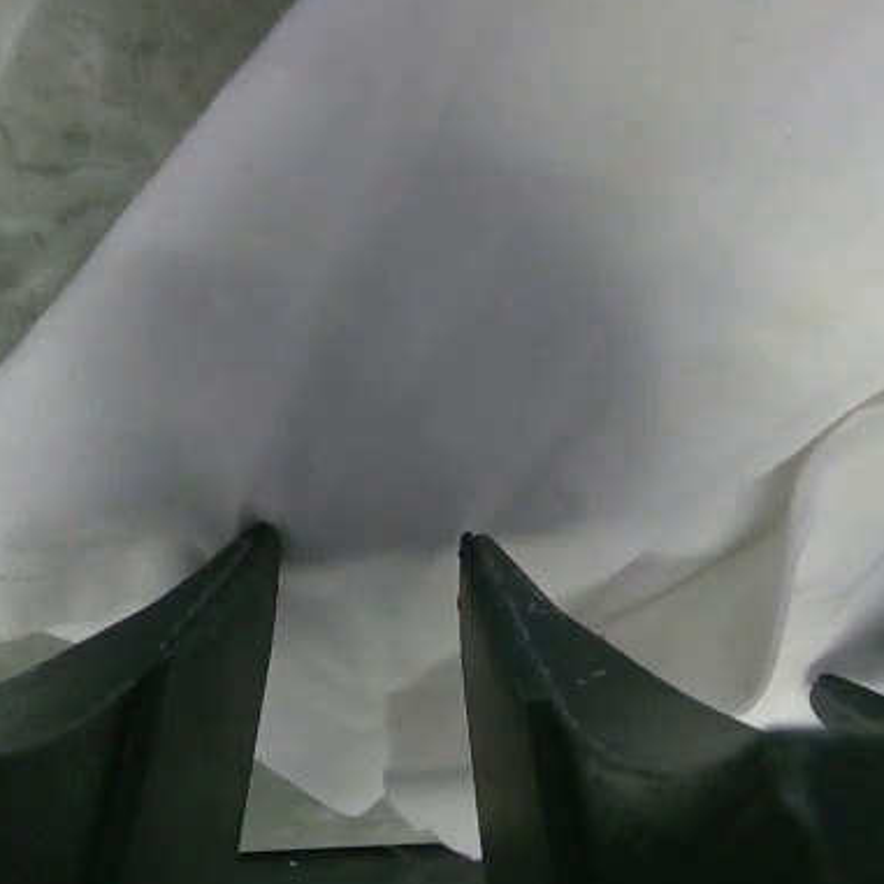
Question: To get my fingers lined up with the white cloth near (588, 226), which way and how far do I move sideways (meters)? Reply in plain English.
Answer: Roughly 0.032 metres to the right for the white cloth near (588, 226).

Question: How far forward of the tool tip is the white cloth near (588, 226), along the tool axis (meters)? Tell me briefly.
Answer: 0.023 metres from the fingertips.

